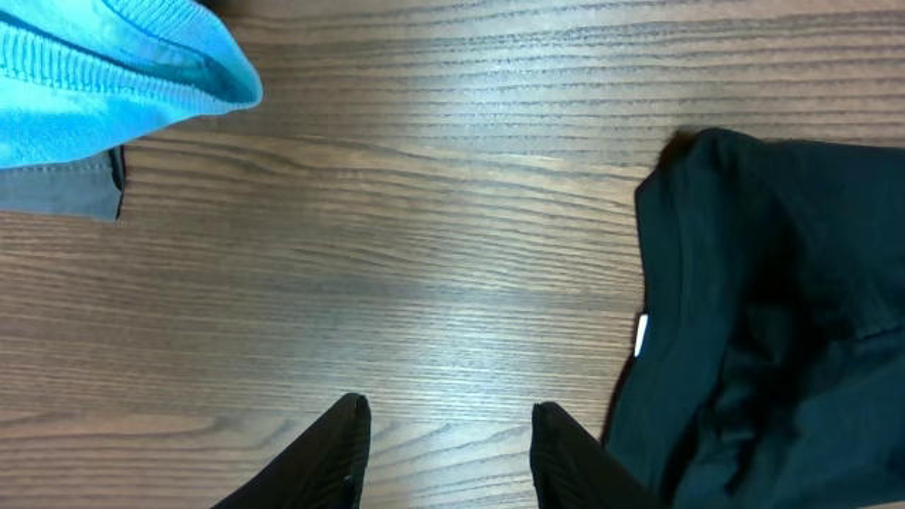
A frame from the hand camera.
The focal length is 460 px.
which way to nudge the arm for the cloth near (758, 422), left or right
right

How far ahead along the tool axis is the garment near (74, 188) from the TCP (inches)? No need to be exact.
5 inches

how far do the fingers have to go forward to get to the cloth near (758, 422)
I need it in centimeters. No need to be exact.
14 centimeters

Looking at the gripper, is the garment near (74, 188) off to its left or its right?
left

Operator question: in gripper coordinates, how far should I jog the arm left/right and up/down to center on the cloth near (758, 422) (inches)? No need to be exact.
right: 8 inches / down: 6 inches

